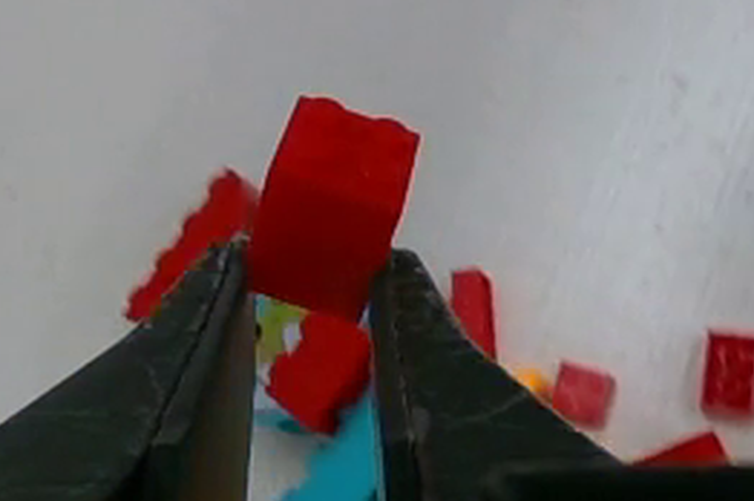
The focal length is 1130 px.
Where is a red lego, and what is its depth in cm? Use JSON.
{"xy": [335, 188], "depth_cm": 12.7}
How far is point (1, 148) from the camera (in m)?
0.474
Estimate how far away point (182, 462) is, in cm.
8.0
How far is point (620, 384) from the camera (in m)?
0.349
